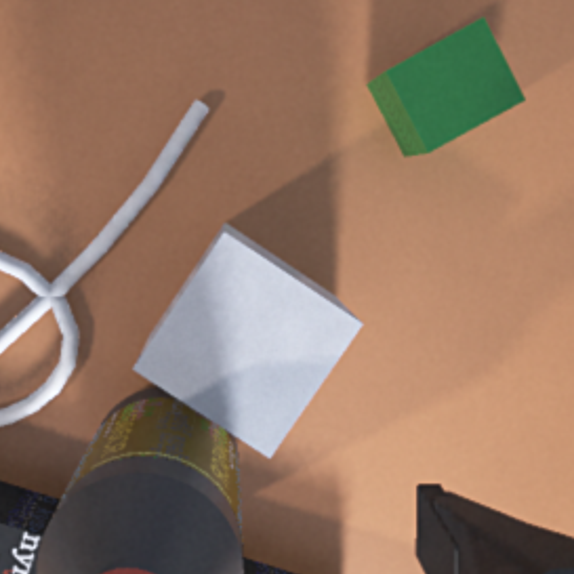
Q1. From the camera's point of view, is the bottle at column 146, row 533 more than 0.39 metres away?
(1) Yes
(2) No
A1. 2

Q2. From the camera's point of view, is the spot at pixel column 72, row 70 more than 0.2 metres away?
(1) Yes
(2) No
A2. 1

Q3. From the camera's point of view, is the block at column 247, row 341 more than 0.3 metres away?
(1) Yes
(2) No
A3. 2

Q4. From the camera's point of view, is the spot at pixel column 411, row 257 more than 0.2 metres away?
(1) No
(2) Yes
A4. 2

